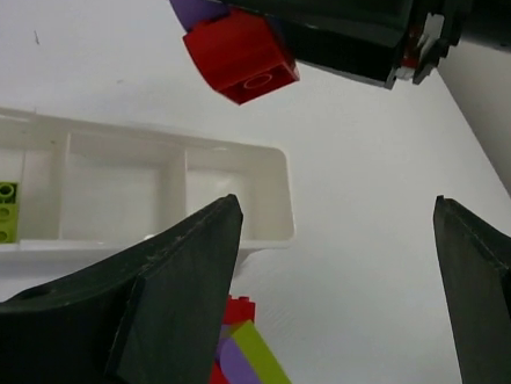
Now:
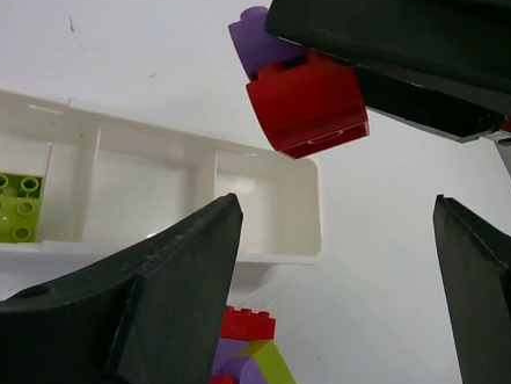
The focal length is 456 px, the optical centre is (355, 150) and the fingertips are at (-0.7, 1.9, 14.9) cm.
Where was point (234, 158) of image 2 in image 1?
[204, 153]
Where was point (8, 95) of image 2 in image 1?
out of view
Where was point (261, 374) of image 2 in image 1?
[242, 354]
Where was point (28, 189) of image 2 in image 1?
[4, 195]
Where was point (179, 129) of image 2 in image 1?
[146, 129]
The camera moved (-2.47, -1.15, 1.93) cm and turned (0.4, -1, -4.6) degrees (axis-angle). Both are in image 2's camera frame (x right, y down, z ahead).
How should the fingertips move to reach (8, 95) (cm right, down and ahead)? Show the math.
Same point in image 1: out of view, so can't triangulate
Depth ≈ 27.4 cm
Right of the camera ≈ -21.2 cm
Down from the camera ≈ -3.3 cm
From the fingertips = (right, down, depth) - fingertips = (-21.2, -3.3, 27.4) - (-0.7, 1.9, 14.9) = (-20.5, -5.2, 12.5) cm
Between the fingers? no
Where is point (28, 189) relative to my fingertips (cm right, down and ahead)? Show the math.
Same point in image 1: (4, 195)
Lens distortion: small
Corrected for the turn = (4, 195) rotated by (-0.4, 1, 4.6) degrees = (14, 170)
Disparity in y = 170 - 189 = -19 px
Pixels from centre = 170 - 150 = 20 px
Depth = (focal length * move down - pixels from centre * move ahead) / disparity = (456 * (-1.15) - 20 * 1.93) / (-19) = (-524.4 - 38.6) / (-19) = -563 / (-19) = 29.6 cm
Right of the camera ≈ -21.5 cm
Down from the camera ≈ 2.6 cm
From the fingertips = (right, down, depth) - fingertips = (-21.5, 2.6, 29.6) - (-0.7, 1.9, 14.9) = (-20.8, 0.7, 14.7) cm
Between the fingers? no
